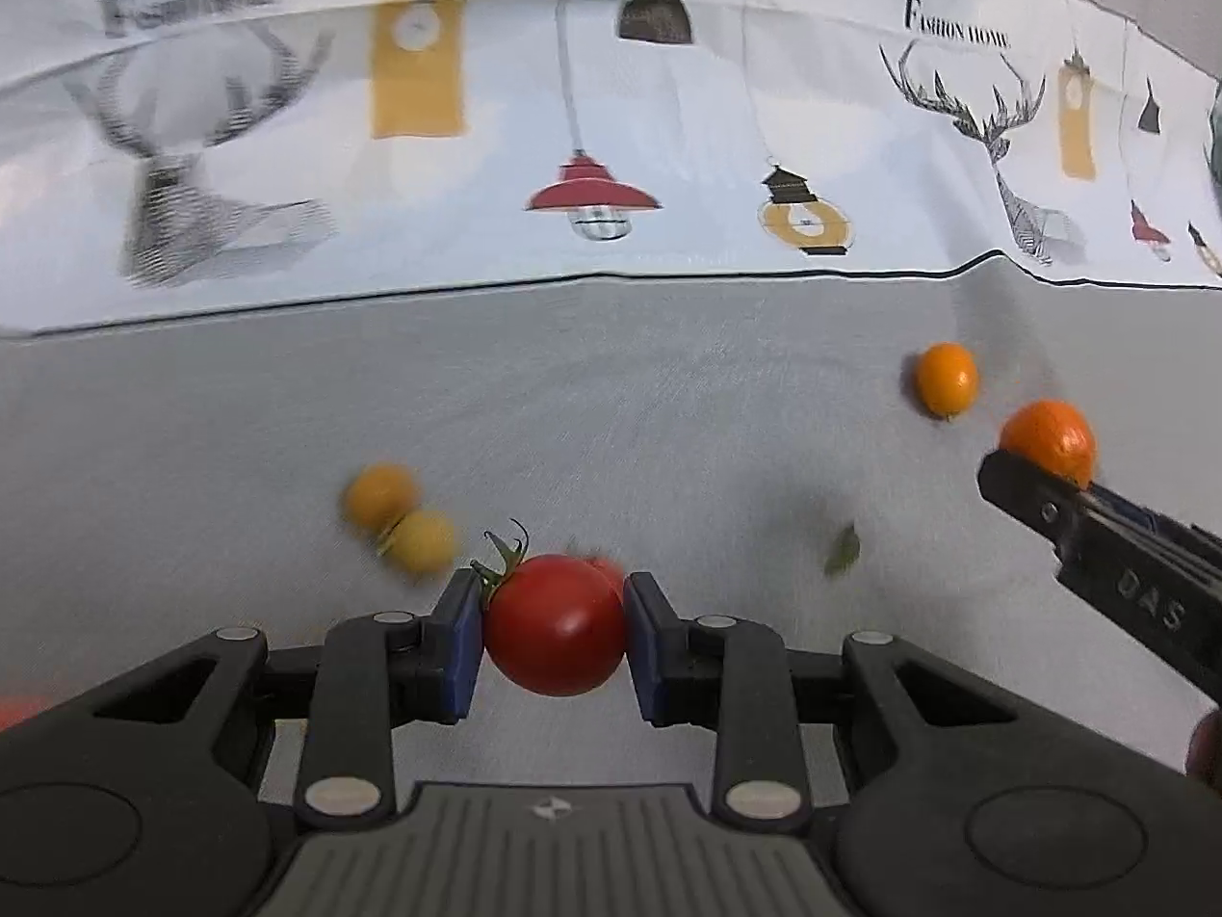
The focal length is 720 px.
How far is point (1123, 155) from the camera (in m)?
0.551
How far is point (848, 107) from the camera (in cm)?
49.0
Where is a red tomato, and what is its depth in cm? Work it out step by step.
Location: (553, 620)
Endpoints: (554, 554), (554, 695)
Span in the image = 695 − 554 = 141 px
Physical span ≈ 2.8 cm
Depth = focal length × physical span ÷ span in the image = 720 × 2.8 ÷ 141 = 14.3 cm
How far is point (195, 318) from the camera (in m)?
0.334
